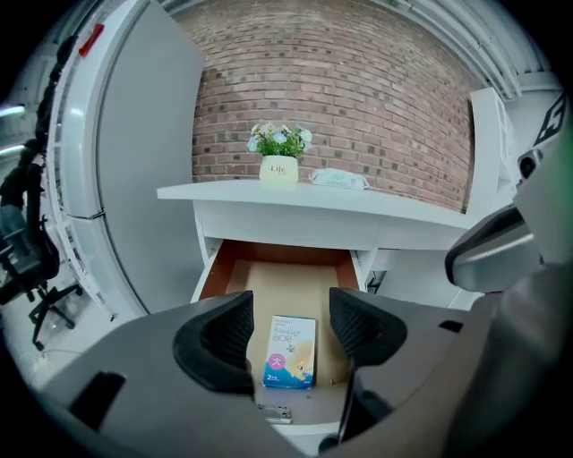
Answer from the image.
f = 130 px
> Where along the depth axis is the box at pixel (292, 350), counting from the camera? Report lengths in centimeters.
I'd estimate 19.6 centimeters.
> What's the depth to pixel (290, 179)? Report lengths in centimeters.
39.3 centimeters or so.
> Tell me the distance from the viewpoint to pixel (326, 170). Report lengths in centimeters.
39.0 centimeters from the camera.
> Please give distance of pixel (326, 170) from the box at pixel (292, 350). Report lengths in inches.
About 18.1 inches, straight-line.
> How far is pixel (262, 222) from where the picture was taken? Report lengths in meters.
The depth is 0.215 meters.
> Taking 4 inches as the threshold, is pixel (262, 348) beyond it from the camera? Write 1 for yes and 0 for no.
1
